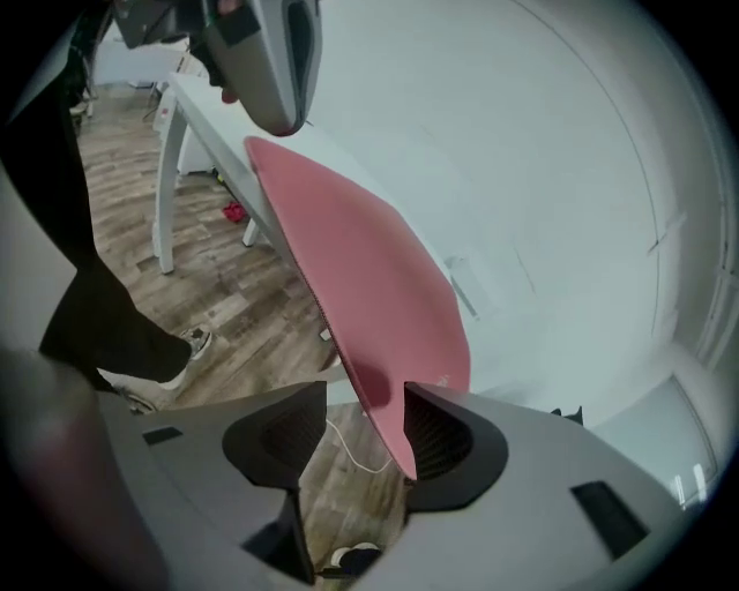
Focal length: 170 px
The range from the camera to the spot at [353, 408] is 866 millimeters.
In the real scene, the spot at [495, 252] and the spot at [234, 381] are separated by 1235 millimeters, point to point.
Out of the spot at [234, 381] and the spot at [495, 252], closest to the camera is the spot at [234, 381].
The camera depth at the spot at [420, 144] is 590 millimeters.
